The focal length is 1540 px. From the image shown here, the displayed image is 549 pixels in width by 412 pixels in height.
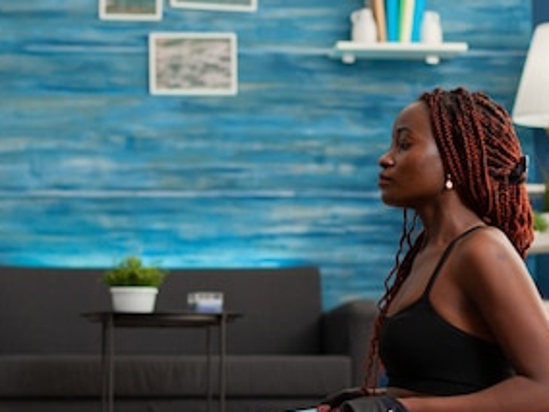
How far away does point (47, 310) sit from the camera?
616cm

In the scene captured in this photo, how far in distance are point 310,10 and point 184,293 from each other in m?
1.35

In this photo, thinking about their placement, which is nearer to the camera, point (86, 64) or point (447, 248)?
point (447, 248)

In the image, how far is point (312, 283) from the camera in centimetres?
637

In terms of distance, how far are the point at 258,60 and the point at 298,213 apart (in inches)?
26.5

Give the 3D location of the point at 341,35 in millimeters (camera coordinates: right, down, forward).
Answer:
(285, -728, 6658)

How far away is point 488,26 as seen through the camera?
675cm

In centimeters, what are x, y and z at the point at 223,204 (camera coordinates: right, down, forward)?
(-22, -1, 654)

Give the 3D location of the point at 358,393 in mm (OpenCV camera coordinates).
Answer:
(139, 309, 2541)

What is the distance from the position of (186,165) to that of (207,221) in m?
0.25

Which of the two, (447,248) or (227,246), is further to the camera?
(227,246)

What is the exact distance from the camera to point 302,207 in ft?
21.6

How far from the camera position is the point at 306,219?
21.6 feet

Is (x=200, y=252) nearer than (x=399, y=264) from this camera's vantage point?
No

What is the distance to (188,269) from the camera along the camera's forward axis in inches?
251

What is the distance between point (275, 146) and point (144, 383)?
1.45m

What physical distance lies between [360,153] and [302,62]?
461mm

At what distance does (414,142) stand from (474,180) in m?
0.12

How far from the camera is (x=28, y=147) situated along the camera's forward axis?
646 centimetres

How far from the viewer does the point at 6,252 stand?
639cm

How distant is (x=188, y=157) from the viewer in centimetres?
654
